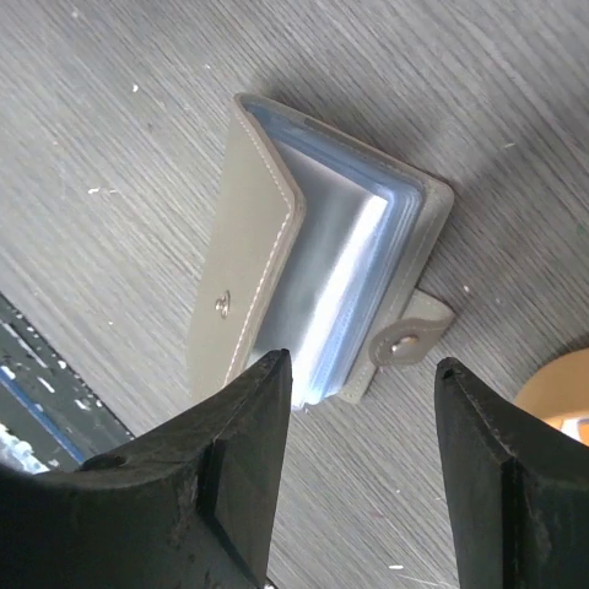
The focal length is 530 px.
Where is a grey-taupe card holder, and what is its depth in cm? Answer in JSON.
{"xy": [333, 214], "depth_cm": 16.5}
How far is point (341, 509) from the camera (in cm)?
26.8
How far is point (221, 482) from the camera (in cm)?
8.1
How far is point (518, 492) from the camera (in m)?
0.067
